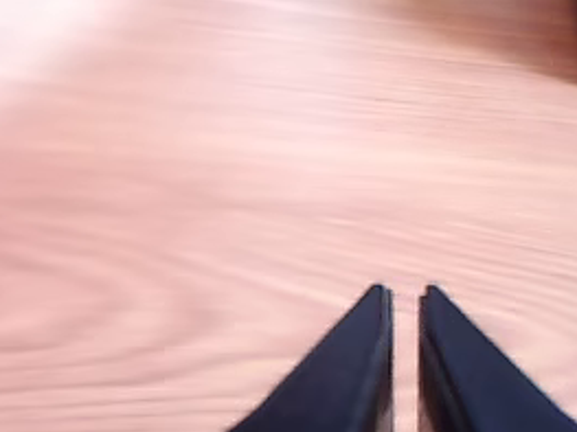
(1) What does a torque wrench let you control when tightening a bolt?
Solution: It lets you control how much twisting force is applied to the bolt.
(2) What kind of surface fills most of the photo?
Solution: A wood-grain surface
(3) Hey, which is nearer the camera, point column 288, row 36 or point column 457, row 268?
Solution: Point column 457, row 268.
(4) Estimate the camera's range to the bare wooden desk at pixel column 222, row 167.
Solution: 330 mm.
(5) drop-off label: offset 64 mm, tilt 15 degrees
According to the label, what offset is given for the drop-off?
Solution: The offset is 64 mm.
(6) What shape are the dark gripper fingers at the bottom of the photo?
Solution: Tapered, like wedges
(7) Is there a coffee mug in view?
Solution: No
